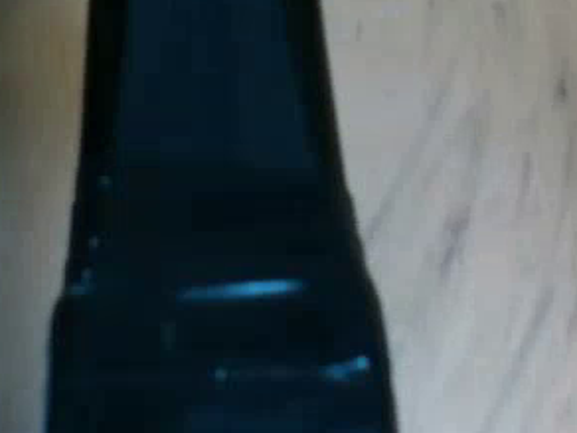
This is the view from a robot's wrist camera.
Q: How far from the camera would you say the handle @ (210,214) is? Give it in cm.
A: 9.9 centimeters
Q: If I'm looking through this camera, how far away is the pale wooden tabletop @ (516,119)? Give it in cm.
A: 30.4 centimeters
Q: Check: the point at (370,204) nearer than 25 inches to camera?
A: Yes
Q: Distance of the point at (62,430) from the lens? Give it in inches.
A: 3.5 inches
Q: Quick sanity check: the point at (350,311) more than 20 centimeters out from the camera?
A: No
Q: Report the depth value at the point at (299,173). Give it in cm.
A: 10.2 centimeters
